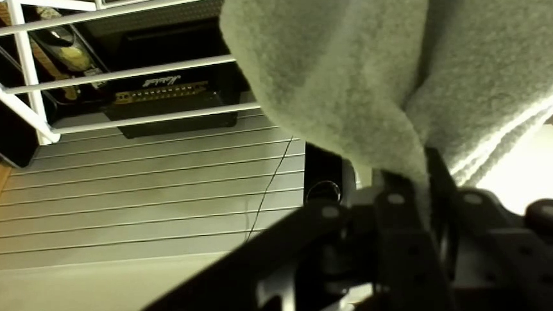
Prompt: Length of the straight line joining the jersey at (x=328, y=16) and pixel (x=299, y=125)?
(A) 37 mm
(B) 24 mm
(C) 57 mm
(D) 16 mm
Response: (A)

Prompt: What's the z-distance of the jersey at (x=328, y=16) from the camera?
(A) 101 mm
(B) 67 mm
(C) 152 mm
(D) 45 mm
Response: (C)

Prompt: Does pixel (x=205, y=241) fall at a range of less than 1000 mm from the camera?
(A) Yes
(B) No
Response: (B)

Prompt: Need depth of pixel (x=299, y=125) from the camera.
(A) 91 mm
(B) 152 mm
(C) 54 mm
(D) 32 mm
Response: (B)

Prompt: For this photo, is pixel (x=468, y=254) or pixel (x=359, y=20) closer to the camera?
(A) pixel (x=468, y=254)
(B) pixel (x=359, y=20)
Response: (A)

Prompt: Which is closer to the camera if you compare pixel (x=63, y=308) and pixel (x=439, y=150)?
(A) pixel (x=439, y=150)
(B) pixel (x=63, y=308)
Response: (A)

Prompt: What is the distance between the camera and pixel (x=188, y=84)?
(A) 3254 mm
(B) 1738 mm
Response: (B)

Prompt: Length of the straight line joining pixel (x=188, y=84) and pixel (x=63, y=308)?
(A) 1803 mm
(B) 912 mm
Response: (B)

